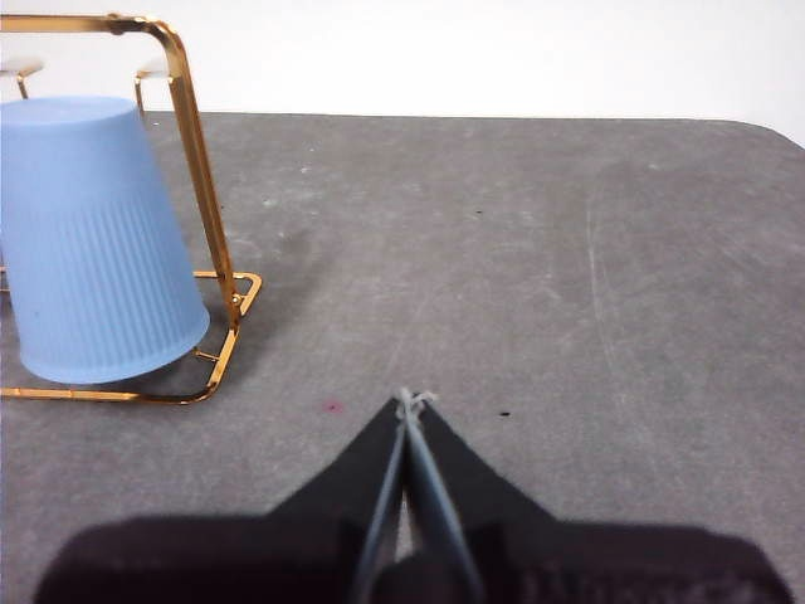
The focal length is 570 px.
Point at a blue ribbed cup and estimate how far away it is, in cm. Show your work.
Location: (110, 308)
Edge pixels: (74, 97), (121, 377)
Size in the image = √((121 - 74)² + (377 - 97)²) = 284 px
Physical size ≈ 12.0 cm
Depth = focal length × physical size / size in the image = 570 × 12.0 / 284 = 24.1 cm
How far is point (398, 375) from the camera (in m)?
0.31
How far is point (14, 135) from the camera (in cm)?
21.0
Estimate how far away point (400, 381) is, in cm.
31.0
